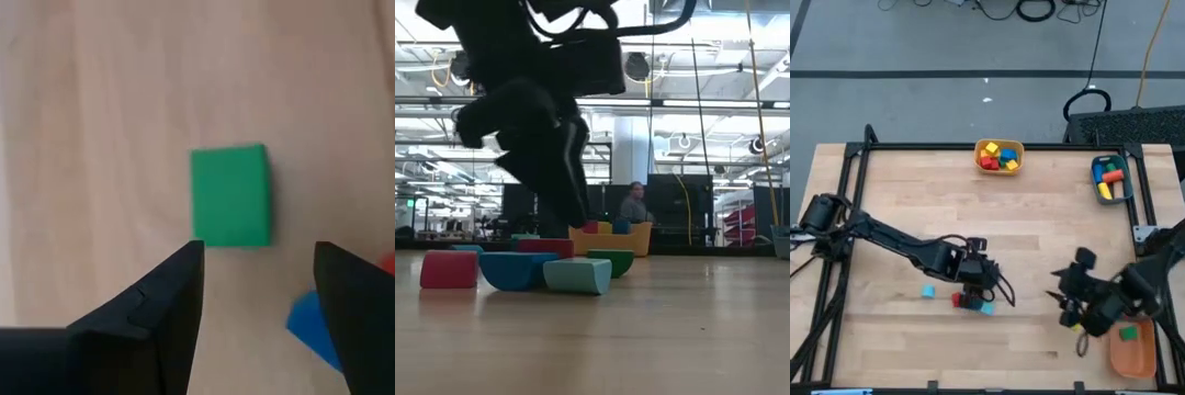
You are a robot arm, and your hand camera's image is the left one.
how far do the fingers have to go forward to get to the green block at pixel x=229, y=195
A: 4.1 cm B: 5.9 cm C: 2.9 cm
-> C
Where is the green block at pixel x=229, y=195 left-right relative to the gripper fingers, and how far?
-> left 0.9 cm
